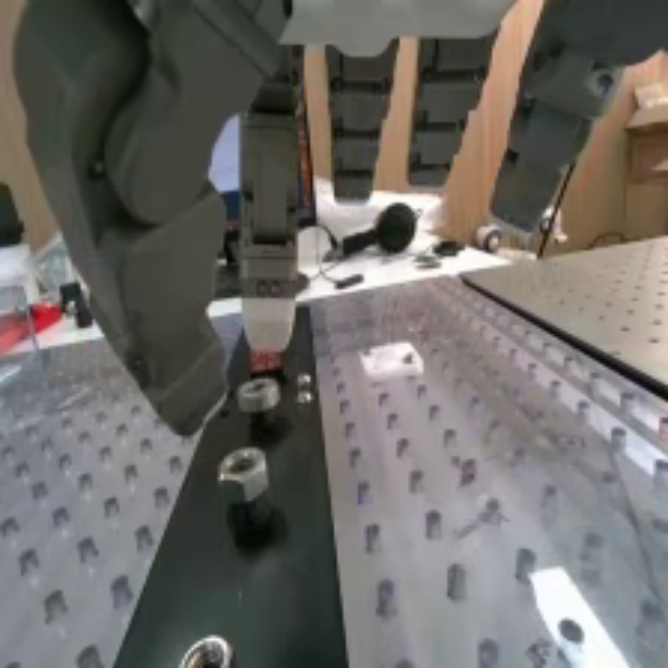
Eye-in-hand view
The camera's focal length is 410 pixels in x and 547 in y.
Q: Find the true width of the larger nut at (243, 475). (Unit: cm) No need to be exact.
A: I'd say 2 centimeters.
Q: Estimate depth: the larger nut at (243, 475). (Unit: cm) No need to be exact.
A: Roughly 16 centimeters from the viewpoint.
